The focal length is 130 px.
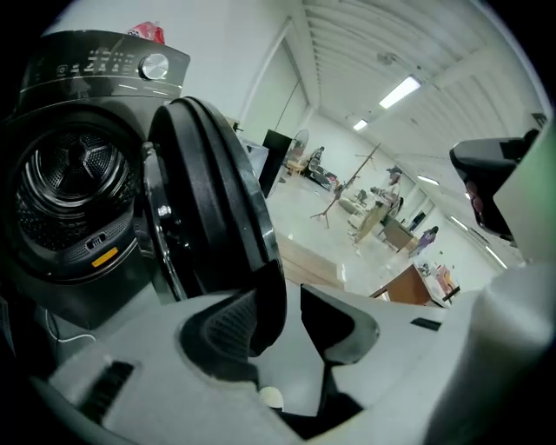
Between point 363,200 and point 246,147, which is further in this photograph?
point 363,200

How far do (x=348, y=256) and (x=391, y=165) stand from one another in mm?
4918

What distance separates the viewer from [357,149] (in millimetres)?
4328

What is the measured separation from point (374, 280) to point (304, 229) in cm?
139.6

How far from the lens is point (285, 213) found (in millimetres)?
2198

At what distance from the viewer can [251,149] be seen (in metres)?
1.261

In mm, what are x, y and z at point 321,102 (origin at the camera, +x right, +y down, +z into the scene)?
(1600, -4305, 3621)

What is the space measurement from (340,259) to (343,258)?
84 millimetres

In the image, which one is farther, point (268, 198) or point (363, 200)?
point (363, 200)

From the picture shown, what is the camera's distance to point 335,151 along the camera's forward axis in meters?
4.622

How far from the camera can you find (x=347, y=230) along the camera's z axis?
2.732 metres

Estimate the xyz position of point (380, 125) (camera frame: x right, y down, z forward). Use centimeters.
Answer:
(312.3, -292.0, 284.1)

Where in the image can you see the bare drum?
(70,195)

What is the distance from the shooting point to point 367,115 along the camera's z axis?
2762mm

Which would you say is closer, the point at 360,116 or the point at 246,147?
the point at 246,147

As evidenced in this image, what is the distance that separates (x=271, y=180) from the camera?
211.5cm

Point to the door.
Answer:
(208,192)

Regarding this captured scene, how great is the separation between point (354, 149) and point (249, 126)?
14.343 ft

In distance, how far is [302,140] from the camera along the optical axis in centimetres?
301.9
